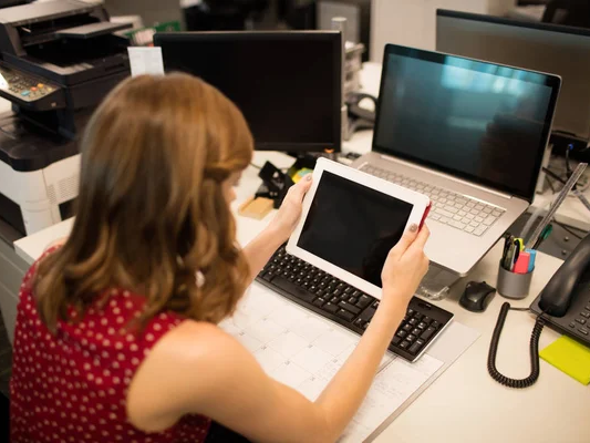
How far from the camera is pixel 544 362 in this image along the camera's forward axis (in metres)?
1.15

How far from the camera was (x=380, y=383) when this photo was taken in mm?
1093

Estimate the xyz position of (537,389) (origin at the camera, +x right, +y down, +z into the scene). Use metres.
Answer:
(0.44, 0.30, 1.09)

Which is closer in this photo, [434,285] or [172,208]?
[172,208]

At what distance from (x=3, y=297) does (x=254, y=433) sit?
4.85 ft

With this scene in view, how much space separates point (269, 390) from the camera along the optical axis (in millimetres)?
835

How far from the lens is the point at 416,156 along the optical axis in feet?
5.11

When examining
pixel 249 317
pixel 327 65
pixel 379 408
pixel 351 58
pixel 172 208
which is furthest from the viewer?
pixel 351 58

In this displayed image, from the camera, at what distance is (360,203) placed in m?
1.18

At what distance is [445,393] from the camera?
1.08m

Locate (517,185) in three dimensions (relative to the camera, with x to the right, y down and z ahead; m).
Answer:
(0.51, -0.08, 1.39)

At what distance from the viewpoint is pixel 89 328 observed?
0.81 metres

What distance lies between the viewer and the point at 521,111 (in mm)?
1337

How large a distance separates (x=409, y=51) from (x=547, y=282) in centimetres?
63

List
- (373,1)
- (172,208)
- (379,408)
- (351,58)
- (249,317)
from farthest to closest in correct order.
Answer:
(373,1) → (351,58) → (249,317) → (379,408) → (172,208)

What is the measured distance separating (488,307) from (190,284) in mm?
734

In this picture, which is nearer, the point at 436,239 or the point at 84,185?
the point at 84,185

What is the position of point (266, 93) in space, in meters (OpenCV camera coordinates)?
(-0.08, -0.35, 1.64)

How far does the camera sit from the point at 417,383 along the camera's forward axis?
1.09 m

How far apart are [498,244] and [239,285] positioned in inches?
32.6

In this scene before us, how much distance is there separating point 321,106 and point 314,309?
0.61 m

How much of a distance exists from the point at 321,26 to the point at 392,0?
76 centimetres

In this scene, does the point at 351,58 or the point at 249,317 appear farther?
the point at 351,58
